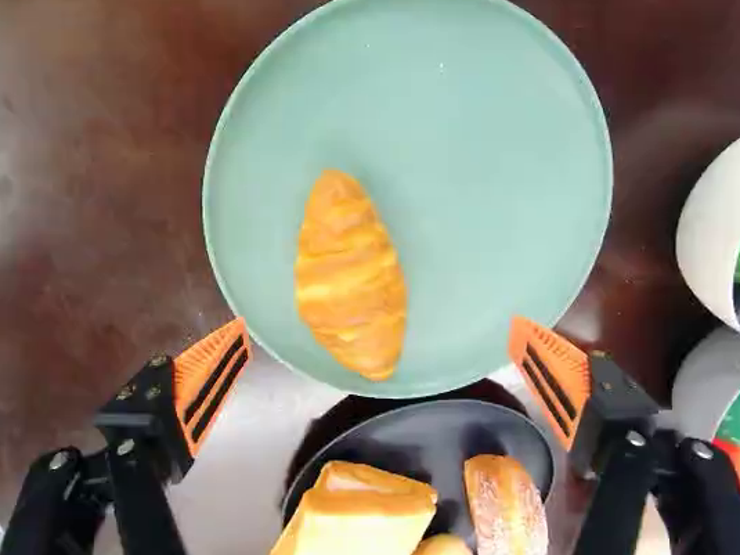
What does the croissant measure across? (in mm) ~63 mm
Which of the croissant and the roll is the camera farther from? the roll
How long is the croissant, as best you can tell? (in mm) ~121 mm
Which is nearer to us in this shot, the green plate at x=495, y=183 or the dark plate at x=417, y=438? the green plate
